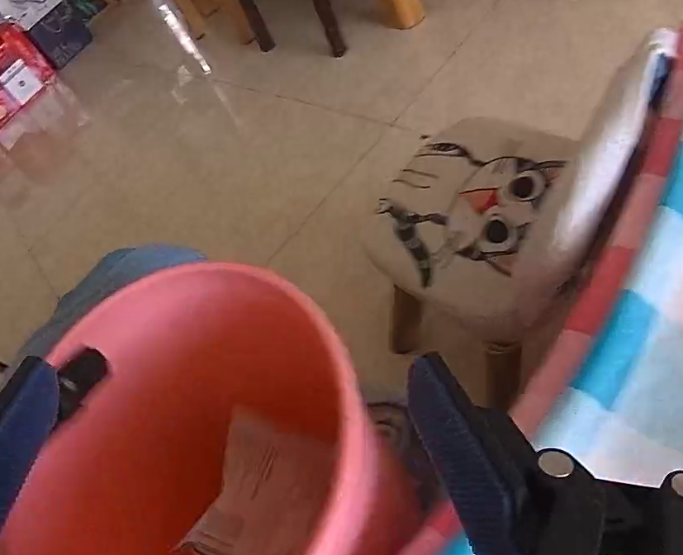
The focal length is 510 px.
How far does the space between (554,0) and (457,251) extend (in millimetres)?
1018

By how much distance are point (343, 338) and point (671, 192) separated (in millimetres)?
637

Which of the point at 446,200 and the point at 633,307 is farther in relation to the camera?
the point at 446,200

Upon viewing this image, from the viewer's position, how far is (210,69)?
1574 millimetres

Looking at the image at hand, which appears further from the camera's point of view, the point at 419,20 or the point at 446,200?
the point at 419,20

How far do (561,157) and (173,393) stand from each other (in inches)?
18.11

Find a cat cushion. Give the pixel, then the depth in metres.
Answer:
(472, 209), 0.536 metres

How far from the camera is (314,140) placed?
1.15 metres

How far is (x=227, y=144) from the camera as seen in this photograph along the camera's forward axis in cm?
127.1

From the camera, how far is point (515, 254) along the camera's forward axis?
0.48m

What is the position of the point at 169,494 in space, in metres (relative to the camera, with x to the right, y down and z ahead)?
(-0.118, 0.162, 0.333)

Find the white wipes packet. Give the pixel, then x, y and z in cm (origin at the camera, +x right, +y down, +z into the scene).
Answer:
[267,497], at (-4.7, 15.9, 34.0)

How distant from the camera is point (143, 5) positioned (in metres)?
2.44

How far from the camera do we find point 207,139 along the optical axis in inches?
52.37

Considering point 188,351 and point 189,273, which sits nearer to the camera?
point 189,273

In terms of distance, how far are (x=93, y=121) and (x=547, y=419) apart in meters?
1.97

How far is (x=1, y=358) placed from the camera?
1.12 metres

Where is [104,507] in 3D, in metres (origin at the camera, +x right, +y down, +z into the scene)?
(-0.147, 0.157, 0.285)

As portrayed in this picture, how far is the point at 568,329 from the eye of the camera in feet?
0.78
